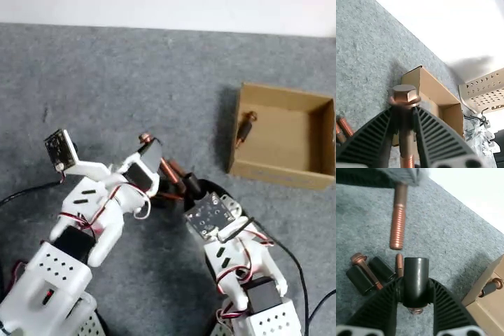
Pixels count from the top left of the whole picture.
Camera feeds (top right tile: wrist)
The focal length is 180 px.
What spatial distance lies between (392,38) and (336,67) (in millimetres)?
173

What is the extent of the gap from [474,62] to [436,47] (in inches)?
6.05

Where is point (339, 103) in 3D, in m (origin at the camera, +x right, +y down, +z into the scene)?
(-0.102, 0.024, 0.227)

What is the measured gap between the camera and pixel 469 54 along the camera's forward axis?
57.9 cm

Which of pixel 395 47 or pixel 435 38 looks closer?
pixel 395 47

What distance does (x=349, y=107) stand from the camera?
0.774 feet

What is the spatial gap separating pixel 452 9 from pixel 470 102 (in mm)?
294

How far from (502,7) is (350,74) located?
393 mm

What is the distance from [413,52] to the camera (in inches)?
17.55

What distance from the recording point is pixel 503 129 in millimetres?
1190

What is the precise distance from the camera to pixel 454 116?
16.57 inches

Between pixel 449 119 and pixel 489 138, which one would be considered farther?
pixel 489 138

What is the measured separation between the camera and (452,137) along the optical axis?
92mm

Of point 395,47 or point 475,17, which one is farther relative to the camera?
point 475,17

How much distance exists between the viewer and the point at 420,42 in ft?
1.633

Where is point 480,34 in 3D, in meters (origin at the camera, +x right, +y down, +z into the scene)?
(0.166, -0.138, 0.516)

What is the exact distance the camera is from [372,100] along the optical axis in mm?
274
